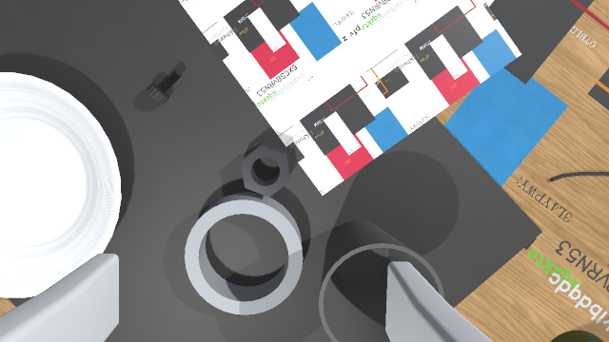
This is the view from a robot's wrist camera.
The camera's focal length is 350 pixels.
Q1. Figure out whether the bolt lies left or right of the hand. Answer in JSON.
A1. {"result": "left"}

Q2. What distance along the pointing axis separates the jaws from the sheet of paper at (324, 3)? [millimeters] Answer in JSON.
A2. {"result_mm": 199}

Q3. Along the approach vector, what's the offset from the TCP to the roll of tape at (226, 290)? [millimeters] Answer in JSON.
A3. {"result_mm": 189}

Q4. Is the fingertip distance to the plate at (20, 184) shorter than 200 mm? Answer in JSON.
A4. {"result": false}

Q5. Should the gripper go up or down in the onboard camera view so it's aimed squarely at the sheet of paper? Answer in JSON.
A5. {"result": "up"}

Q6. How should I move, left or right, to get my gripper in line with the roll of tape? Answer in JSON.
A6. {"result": "left"}

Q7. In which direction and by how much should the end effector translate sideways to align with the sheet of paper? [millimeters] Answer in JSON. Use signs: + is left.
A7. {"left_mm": -42}

